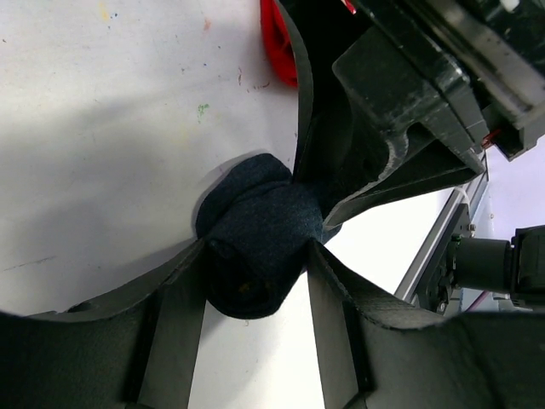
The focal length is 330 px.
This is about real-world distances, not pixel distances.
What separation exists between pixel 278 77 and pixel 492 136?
0.11 metres

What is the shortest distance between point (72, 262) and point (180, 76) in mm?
86

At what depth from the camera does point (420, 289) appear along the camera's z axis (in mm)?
347

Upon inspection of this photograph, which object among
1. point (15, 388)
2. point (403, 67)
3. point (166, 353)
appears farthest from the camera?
point (166, 353)

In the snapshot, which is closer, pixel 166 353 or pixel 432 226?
pixel 166 353

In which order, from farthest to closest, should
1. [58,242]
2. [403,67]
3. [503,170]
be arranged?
[503,170]
[58,242]
[403,67]

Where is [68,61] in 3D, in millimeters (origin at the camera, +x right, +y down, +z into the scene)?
(-69, -49, 111)

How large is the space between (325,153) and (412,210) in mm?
230

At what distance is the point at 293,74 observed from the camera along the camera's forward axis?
0.18 metres

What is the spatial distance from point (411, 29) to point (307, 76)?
0.183ft

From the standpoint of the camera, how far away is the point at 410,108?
2.40 inches

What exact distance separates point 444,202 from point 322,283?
394 mm

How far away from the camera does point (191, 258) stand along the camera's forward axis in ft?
0.37

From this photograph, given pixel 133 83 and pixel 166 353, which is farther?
pixel 133 83

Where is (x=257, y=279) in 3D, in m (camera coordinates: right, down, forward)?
(-0.005, 0.028, 0.129)

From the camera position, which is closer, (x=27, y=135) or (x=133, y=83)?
(x=27, y=135)

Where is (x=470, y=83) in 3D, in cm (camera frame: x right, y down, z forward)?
(3.7, -2.3, 6.1)

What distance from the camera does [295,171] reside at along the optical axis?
16.4 cm

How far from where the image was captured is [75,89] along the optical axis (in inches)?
4.45

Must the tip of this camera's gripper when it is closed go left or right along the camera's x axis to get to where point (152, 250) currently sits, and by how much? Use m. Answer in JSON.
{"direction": "left", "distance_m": 0.042}

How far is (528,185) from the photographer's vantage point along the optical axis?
0.59 m

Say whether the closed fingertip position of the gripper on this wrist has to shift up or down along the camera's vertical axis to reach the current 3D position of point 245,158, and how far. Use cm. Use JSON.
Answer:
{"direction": "up", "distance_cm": 4.2}

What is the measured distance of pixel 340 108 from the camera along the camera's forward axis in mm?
128

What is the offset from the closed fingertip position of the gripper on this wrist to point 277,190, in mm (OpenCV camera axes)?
(9, -25, 9)

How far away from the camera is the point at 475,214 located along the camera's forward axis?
536 mm

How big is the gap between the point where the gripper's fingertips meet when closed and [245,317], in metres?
0.03

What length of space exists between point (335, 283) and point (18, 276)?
96mm
